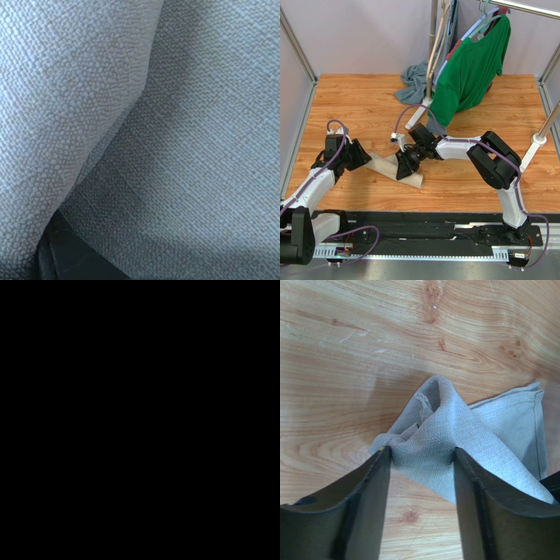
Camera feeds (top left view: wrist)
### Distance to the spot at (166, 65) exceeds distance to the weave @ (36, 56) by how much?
2.9 cm.

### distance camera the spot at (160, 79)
12.9 cm.

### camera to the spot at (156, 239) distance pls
13.2 cm.

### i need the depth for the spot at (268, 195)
12.2 cm.

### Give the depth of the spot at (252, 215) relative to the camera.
12.3 cm.

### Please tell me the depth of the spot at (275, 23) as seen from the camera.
11.9 cm.

